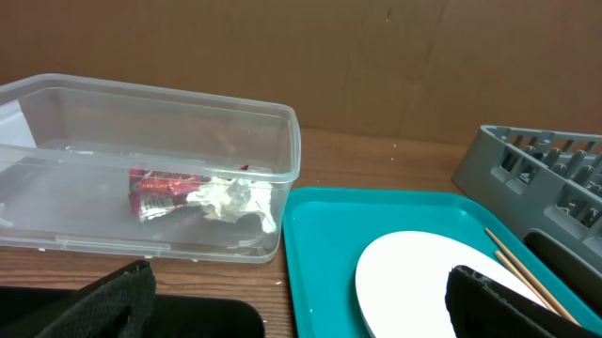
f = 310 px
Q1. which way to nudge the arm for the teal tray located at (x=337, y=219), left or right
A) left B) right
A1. B

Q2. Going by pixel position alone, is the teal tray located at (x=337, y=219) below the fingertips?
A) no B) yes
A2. A

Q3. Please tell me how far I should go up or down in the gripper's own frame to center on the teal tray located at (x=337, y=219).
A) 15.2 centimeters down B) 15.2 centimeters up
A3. A

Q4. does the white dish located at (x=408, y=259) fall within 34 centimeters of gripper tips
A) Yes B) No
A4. A

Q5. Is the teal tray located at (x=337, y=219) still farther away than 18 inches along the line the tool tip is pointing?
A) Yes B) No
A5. B

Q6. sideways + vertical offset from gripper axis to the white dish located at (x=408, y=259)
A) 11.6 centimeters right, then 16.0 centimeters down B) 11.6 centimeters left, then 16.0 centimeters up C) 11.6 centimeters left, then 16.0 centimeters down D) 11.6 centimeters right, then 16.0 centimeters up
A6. A

